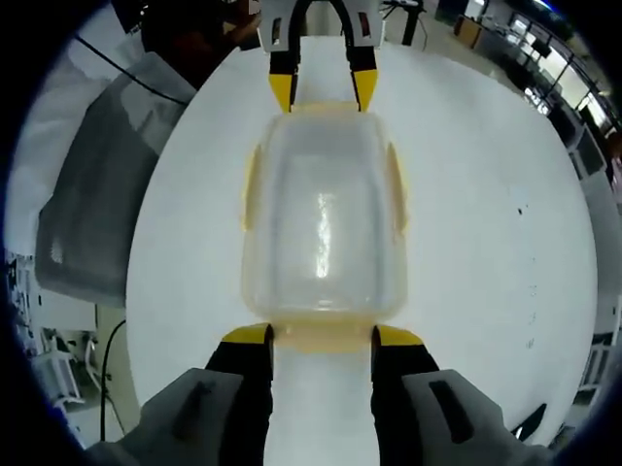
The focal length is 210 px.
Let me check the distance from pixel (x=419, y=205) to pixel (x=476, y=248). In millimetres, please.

91mm

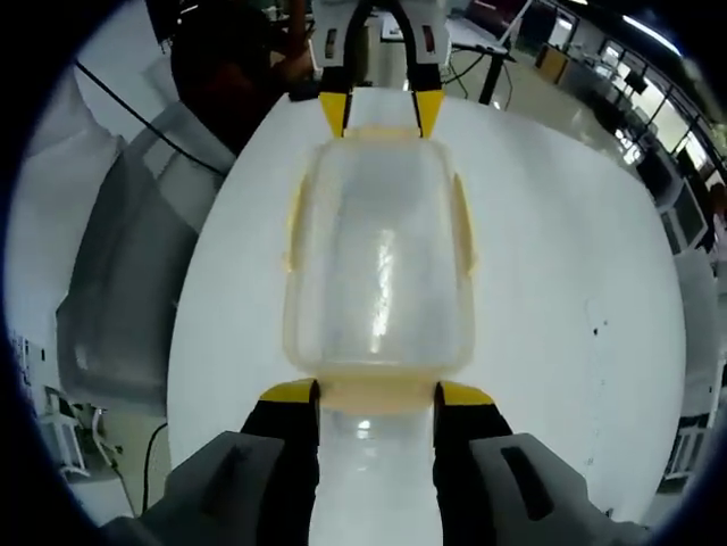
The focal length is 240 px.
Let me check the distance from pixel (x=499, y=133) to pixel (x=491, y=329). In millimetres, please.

376mm

